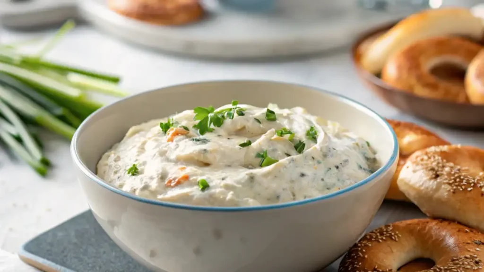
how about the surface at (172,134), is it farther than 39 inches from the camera nope
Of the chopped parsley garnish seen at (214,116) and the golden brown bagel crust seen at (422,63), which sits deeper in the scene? the golden brown bagel crust
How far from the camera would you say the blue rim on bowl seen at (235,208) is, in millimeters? 436 millimeters
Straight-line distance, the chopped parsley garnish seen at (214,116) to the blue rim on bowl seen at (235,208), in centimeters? 9 centimeters
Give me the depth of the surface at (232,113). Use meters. 0.52 meters
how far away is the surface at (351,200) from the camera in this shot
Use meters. 0.46 meters
